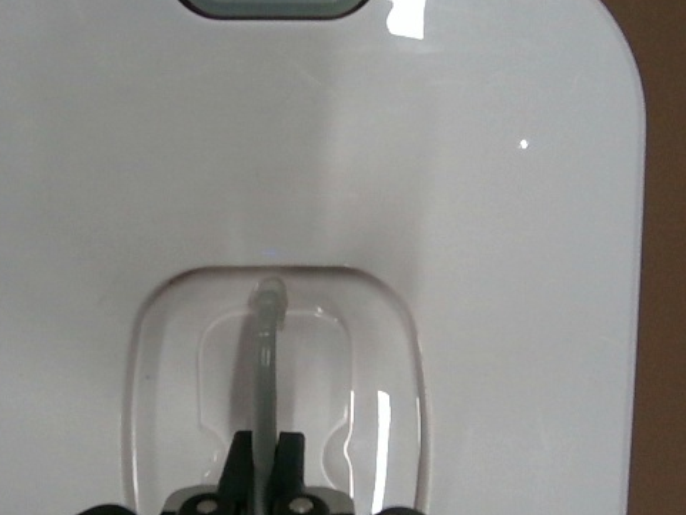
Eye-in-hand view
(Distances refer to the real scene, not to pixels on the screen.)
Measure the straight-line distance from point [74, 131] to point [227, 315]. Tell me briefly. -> Best guess: 7.7 cm.
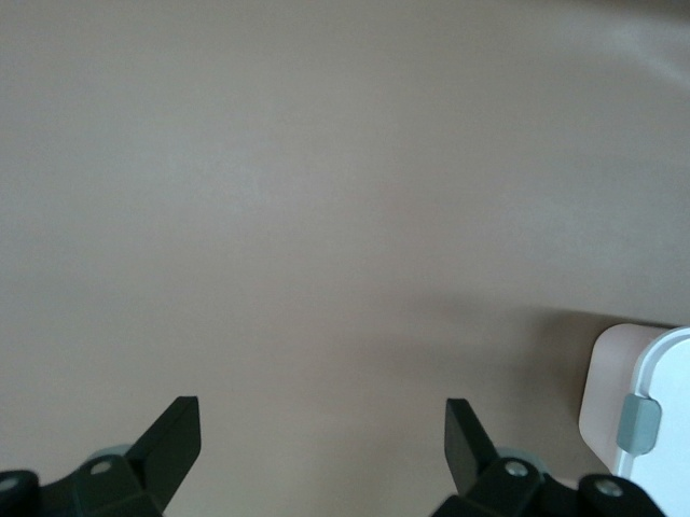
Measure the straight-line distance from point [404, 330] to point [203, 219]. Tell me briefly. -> Best guess: 33.9 cm.
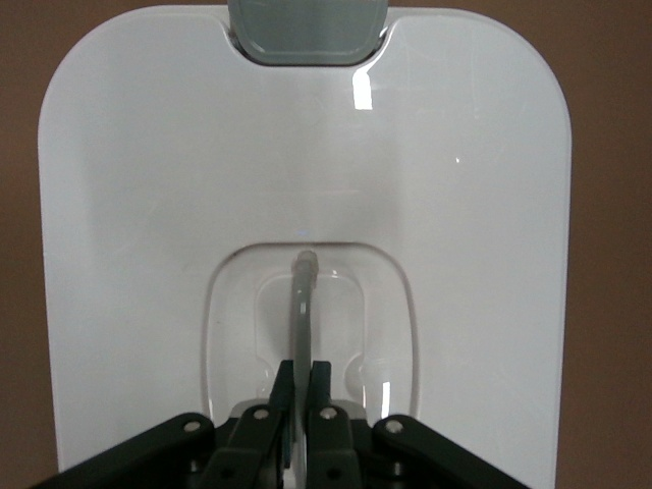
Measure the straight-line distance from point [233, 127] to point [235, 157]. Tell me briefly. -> Best guess: 1.3 cm.
